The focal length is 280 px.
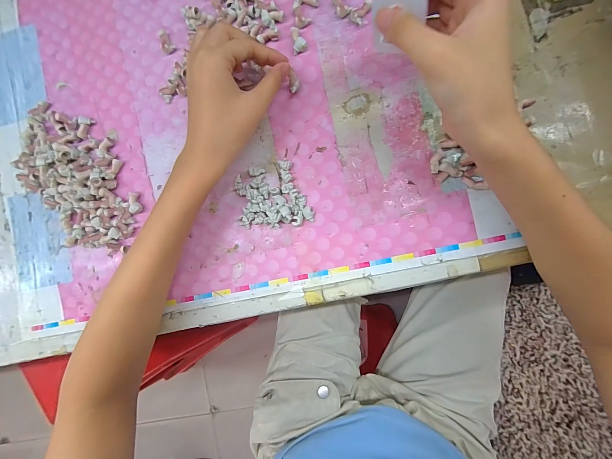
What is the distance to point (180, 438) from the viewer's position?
109.5 centimetres

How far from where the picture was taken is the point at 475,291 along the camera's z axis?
422mm

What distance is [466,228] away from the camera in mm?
247

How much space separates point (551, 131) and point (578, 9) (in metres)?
0.109

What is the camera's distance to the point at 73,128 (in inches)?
11.86

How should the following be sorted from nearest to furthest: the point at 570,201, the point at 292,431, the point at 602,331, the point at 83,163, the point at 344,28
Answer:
the point at 570,201 < the point at 602,331 < the point at 344,28 < the point at 83,163 < the point at 292,431

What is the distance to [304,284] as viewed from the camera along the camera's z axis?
0.266m

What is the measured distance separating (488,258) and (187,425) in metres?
1.324

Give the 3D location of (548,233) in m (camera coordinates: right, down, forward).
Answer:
(0.171, 0.003, 0.194)

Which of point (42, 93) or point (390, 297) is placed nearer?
point (42, 93)

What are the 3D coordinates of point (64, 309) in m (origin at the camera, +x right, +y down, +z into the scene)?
(-0.264, 0.088, 0.301)

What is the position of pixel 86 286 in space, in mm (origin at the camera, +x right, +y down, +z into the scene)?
(-235, 61, 296)

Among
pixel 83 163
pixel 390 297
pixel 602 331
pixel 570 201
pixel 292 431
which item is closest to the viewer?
pixel 570 201

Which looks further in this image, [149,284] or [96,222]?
[96,222]

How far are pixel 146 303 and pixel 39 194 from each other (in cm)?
20.3

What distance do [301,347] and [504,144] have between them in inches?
15.46

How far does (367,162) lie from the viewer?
262 mm

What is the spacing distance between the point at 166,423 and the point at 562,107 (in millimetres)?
1415

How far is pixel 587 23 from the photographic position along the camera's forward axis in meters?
0.238

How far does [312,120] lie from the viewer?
271 mm

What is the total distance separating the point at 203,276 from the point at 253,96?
0.582 feet

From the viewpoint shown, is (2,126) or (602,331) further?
(2,126)

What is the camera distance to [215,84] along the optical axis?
213mm
